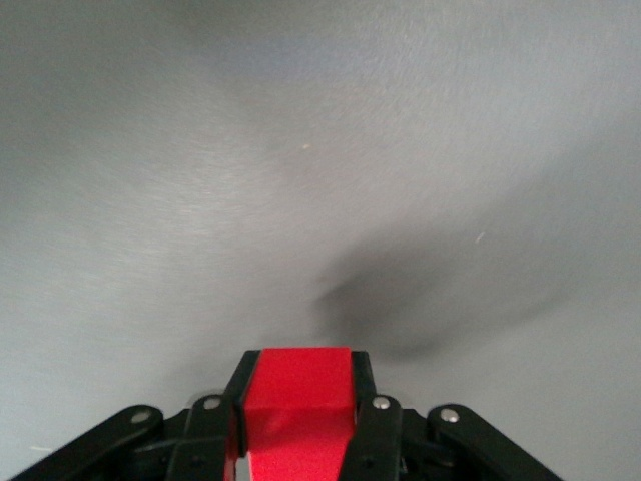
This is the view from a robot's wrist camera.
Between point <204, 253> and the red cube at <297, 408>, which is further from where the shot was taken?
Probably point <204, 253>.
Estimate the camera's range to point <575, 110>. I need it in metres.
0.162 m, roughly.
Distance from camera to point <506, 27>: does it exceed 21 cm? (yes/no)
No
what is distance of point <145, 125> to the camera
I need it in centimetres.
17.2 cm.
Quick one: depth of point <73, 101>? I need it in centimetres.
It's about 17.1 cm away.
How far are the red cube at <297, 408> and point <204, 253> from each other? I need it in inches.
Somewhere around 3.7 in.
